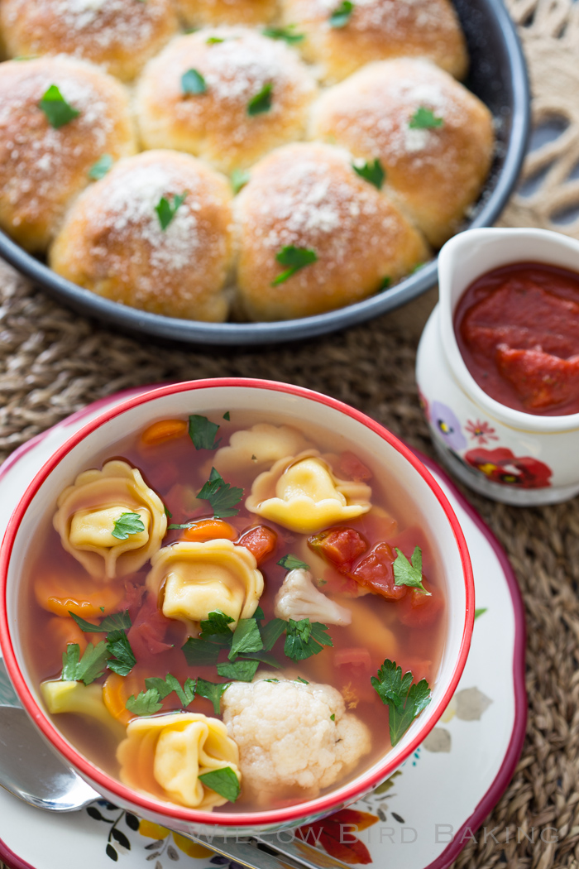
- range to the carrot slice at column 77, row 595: 0.348 m.
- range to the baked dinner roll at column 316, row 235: 0.430 m.
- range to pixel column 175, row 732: 0.329 m.
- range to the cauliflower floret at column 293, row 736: 0.331 m.
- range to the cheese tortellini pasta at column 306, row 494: 0.364 m.
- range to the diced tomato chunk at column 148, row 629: 0.349 m.
